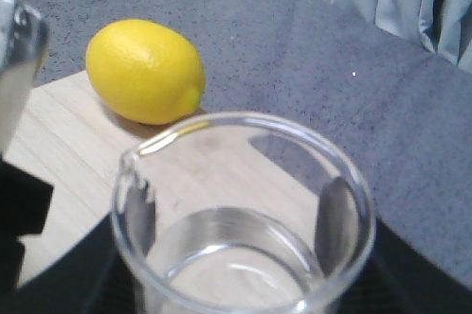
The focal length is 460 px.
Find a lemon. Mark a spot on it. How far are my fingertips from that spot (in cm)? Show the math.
Where the fingertips would meet: pixel (244, 219), depth ≈ 11.7 cm
Lemon: pixel (144, 68), depth ≈ 28.1 cm
Forward = object depth - fingertip depth = 28.1 - 11.7 = 16.4 cm
Right of the fingertips ≈ -5.9 cm
Down from the fingertips ≈ -4.7 cm
Straight-line distance = √(forward² + right² + down²) = √(16.4² + (-5.9)² + (-4.7)²) = 18.1 cm
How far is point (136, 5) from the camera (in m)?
0.506
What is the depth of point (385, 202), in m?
0.331
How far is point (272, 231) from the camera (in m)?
0.119
